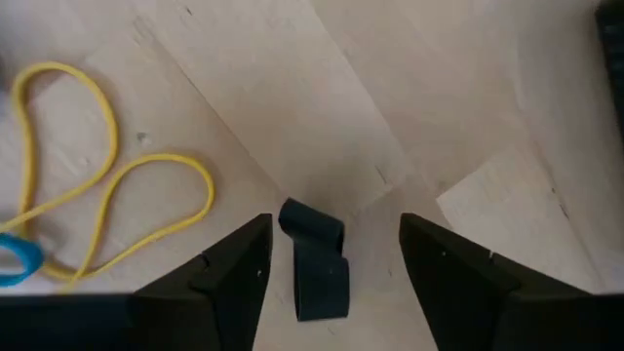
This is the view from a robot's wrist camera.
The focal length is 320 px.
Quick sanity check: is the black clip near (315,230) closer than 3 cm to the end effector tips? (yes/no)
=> Yes.
